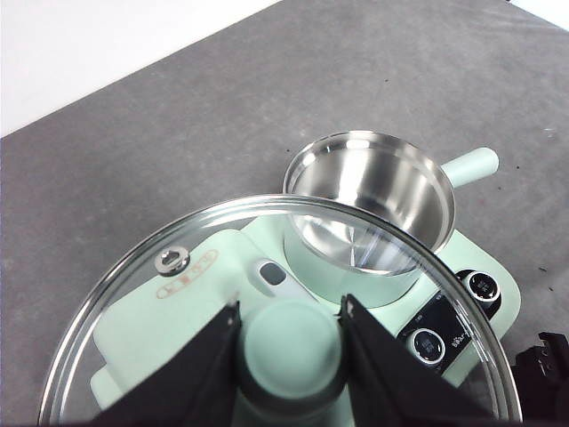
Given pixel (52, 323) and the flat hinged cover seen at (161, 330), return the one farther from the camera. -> Pixel (52, 323).
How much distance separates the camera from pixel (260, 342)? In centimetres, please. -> Around 10.4cm.
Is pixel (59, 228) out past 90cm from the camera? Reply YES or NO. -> NO.
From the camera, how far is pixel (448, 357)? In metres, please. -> Around 0.370m.
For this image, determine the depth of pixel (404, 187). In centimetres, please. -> Around 40.7cm.
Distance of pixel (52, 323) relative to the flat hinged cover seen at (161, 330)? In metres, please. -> Around 0.365m.
